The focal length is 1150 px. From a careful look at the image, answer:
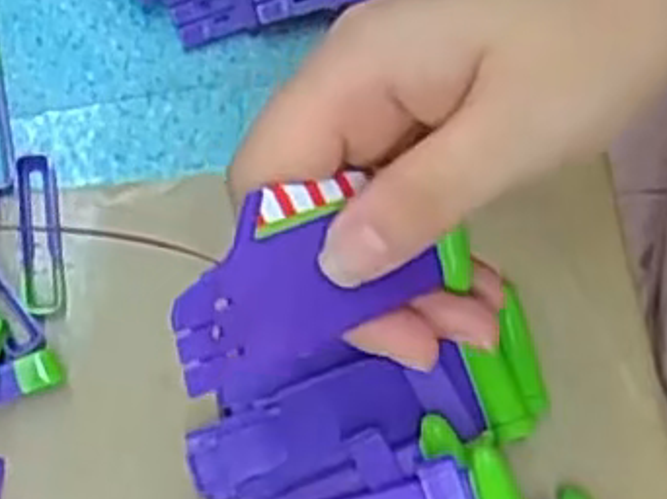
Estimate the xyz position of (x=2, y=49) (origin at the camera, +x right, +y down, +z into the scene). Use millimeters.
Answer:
(-100, -60, 338)

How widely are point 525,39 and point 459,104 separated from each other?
2.0 cm

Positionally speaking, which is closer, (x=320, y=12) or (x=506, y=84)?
(x=506, y=84)

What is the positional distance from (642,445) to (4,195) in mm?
200

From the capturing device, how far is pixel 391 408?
1.060 feet

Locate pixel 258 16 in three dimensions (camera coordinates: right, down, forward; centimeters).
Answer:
(-2.3, -7.2, 34.8)

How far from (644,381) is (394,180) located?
0.138 meters

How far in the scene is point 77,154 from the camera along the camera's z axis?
33.7 centimetres

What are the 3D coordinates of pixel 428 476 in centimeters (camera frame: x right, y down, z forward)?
(2.3, 5.7, 30.4)

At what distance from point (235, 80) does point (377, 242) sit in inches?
4.19

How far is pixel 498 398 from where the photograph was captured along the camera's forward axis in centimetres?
32.6

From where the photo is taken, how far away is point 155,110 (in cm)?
34.4

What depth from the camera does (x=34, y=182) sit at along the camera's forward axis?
0.334 meters

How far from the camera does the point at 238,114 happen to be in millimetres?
350

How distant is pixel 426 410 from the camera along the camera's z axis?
0.323 m

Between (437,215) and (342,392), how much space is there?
81mm

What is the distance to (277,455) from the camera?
12.61 inches

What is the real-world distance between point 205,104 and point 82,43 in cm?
4.2

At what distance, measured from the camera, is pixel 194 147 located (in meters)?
0.345
